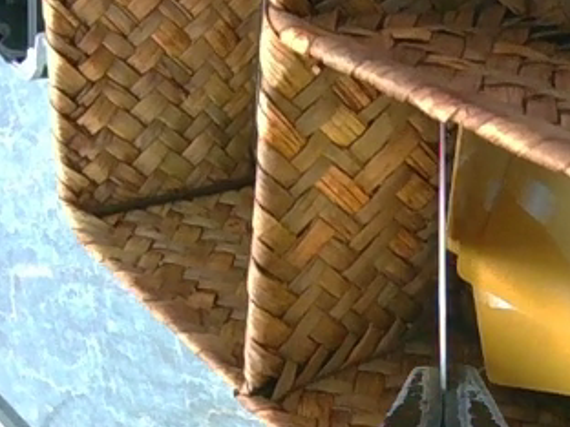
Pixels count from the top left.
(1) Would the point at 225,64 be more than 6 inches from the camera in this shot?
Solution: yes
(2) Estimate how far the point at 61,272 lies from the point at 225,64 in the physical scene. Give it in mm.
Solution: roughly 276 millimeters
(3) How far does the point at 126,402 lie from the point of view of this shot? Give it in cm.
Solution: roughly 49 centimeters
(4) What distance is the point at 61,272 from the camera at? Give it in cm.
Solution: roughly 53 centimeters
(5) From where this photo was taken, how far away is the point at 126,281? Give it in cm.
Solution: roughly 25 centimeters
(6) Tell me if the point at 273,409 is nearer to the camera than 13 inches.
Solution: yes
